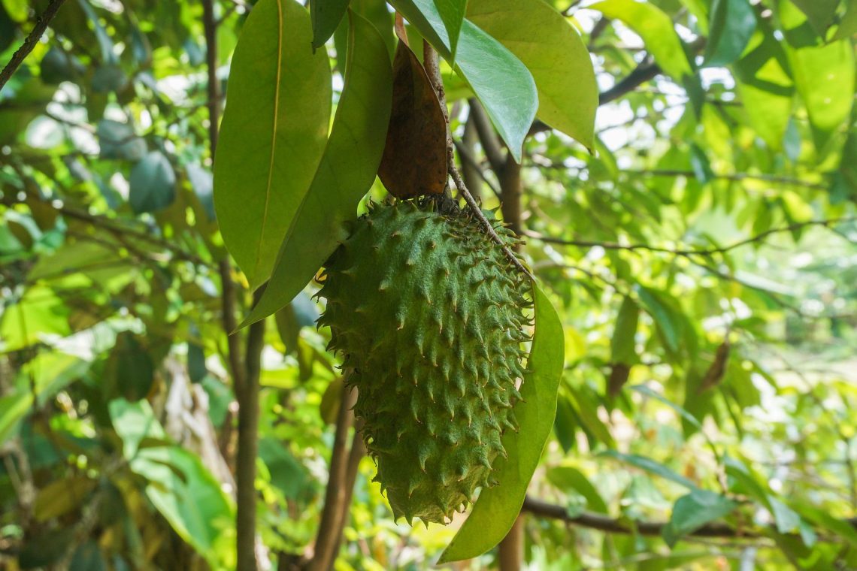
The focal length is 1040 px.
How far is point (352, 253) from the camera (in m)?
0.540
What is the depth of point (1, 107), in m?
1.034
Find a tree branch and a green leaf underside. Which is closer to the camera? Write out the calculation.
Tree branch: pixel (623, 527), depth ≈ 99.3 cm
Green leaf underside: pixel (336, 169), depth ≈ 52.4 cm
Comparison: 52.4 < 99.3
Closer: green leaf underside
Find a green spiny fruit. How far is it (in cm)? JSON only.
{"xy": [429, 348], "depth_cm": 53.1}
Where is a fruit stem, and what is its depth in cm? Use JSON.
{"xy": [450, 158], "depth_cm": 50.0}
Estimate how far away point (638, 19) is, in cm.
70.4
